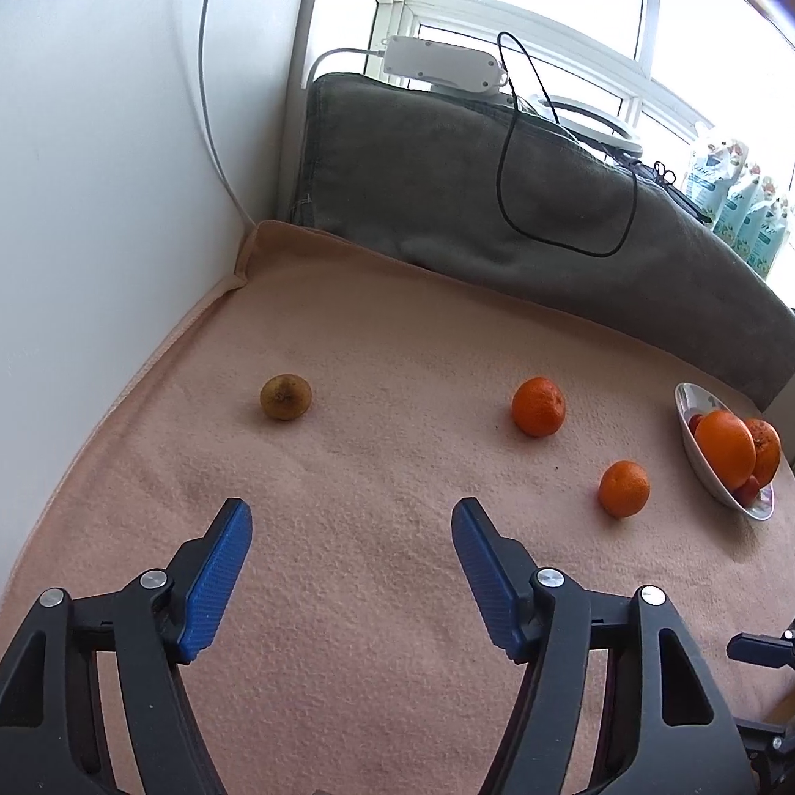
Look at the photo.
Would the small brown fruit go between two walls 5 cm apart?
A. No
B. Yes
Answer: B
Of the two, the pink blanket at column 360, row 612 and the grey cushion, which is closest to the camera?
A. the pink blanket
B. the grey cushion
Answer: A
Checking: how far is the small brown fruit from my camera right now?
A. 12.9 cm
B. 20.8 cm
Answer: B
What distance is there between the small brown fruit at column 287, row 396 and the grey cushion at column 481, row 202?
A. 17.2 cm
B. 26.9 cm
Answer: B
